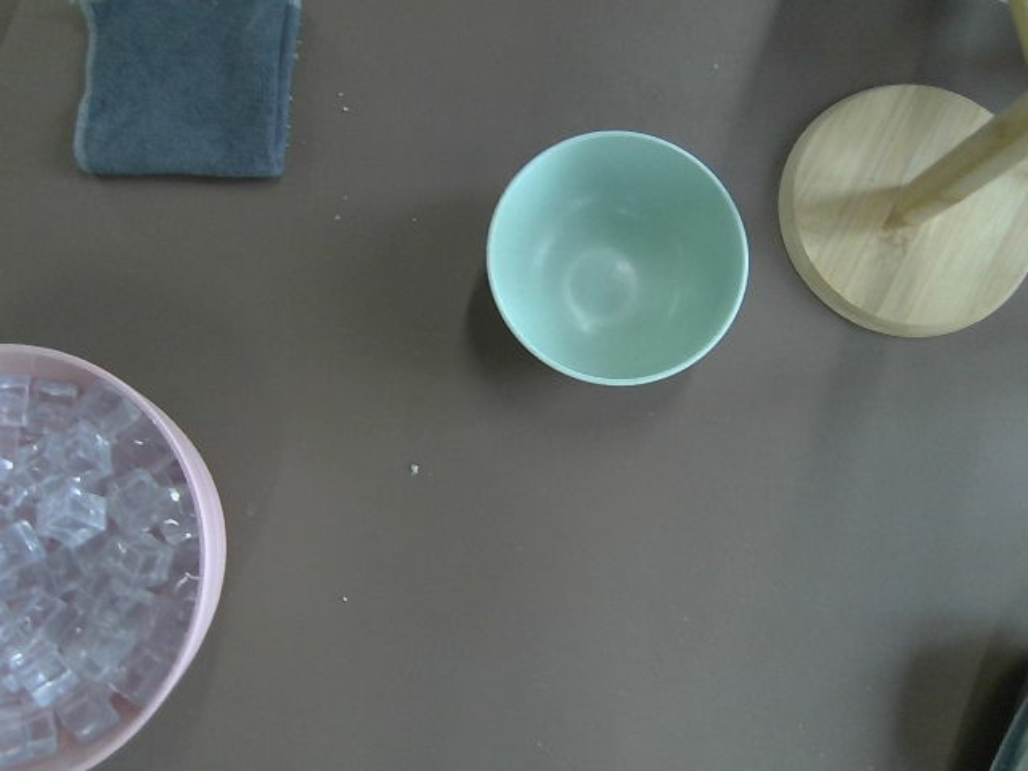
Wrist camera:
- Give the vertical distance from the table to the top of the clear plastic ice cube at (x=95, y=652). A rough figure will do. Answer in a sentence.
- Its top is 51mm up.
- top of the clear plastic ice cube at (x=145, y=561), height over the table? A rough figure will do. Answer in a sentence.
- It reaches 53mm.
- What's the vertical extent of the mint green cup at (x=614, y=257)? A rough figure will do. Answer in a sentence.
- It stands 55mm high.
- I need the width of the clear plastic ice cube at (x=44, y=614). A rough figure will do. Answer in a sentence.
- I'd put it at 21mm.
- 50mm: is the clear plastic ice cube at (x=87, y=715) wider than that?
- No.
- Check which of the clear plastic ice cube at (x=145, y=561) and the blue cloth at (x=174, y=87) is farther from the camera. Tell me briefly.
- Looks like the blue cloth.
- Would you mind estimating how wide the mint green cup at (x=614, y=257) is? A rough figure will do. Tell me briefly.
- Around 134mm, I'd say.
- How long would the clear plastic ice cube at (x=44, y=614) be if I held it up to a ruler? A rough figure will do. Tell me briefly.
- 36mm end to end.
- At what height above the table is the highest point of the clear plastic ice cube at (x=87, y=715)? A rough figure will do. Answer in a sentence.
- Its top is 58mm up.
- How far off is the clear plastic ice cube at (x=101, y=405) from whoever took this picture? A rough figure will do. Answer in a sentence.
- Its depth is about 369mm.
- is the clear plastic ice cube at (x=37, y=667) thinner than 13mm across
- No.
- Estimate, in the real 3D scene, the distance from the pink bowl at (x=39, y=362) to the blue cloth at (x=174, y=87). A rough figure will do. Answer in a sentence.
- I get 194mm.
